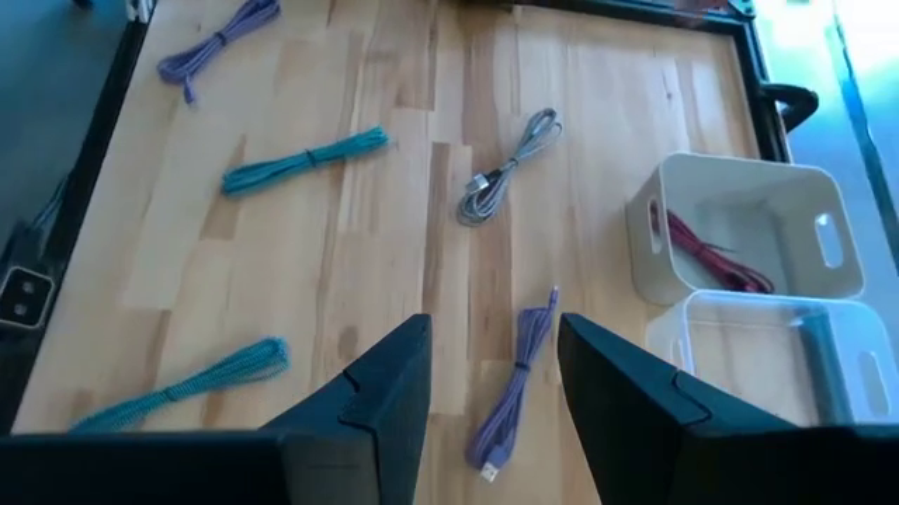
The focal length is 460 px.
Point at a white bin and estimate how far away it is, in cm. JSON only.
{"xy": [760, 208], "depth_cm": 51.9}
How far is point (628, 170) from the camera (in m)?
0.525
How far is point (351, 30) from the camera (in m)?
0.533
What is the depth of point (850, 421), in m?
0.429
